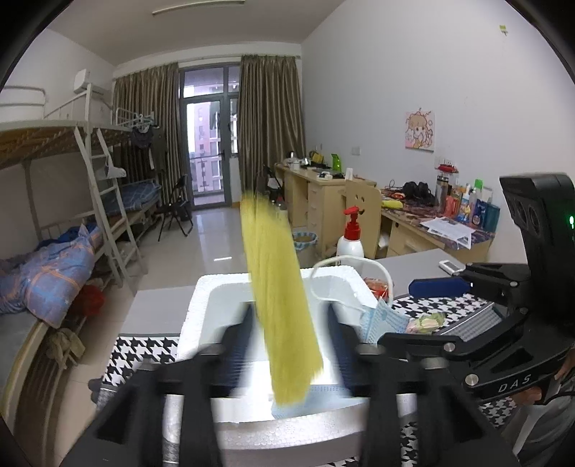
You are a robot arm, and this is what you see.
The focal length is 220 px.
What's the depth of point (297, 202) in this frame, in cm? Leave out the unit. 264
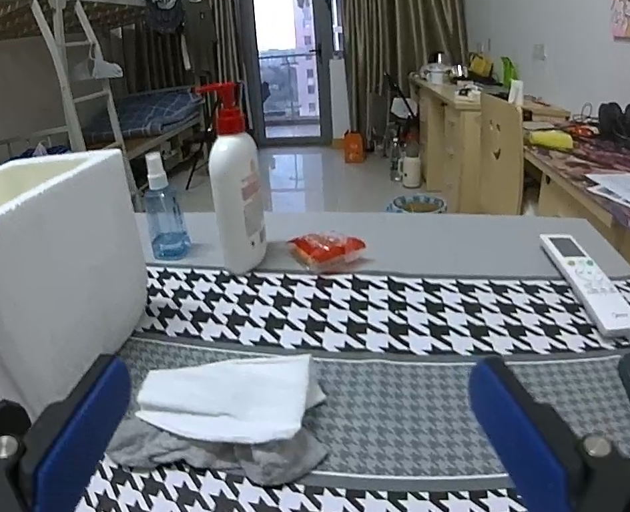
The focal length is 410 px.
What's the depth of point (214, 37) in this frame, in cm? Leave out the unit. 340
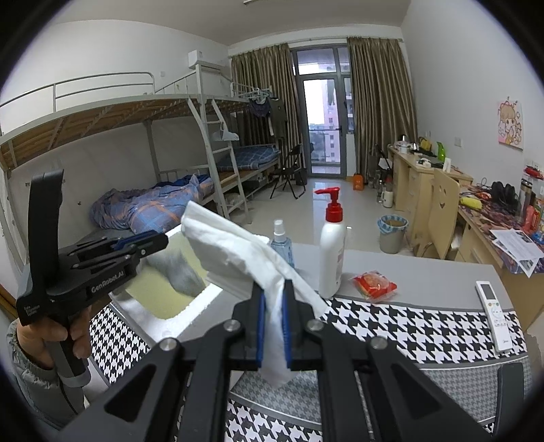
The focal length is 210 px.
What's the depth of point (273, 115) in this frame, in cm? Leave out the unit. 310
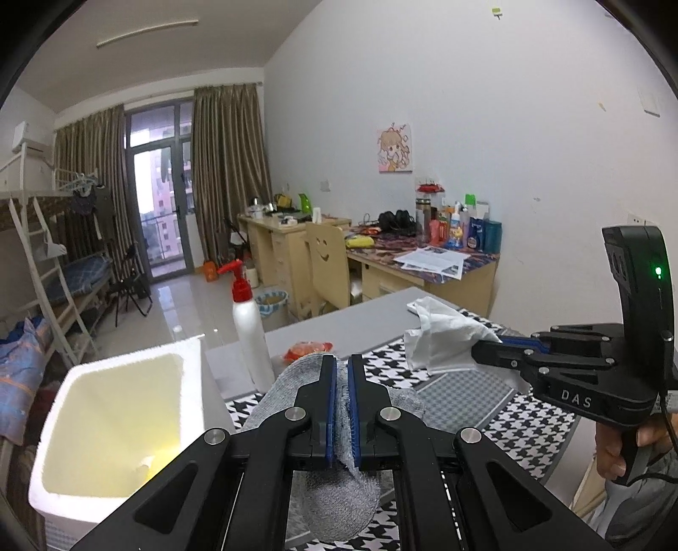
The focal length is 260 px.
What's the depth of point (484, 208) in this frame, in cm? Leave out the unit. 106
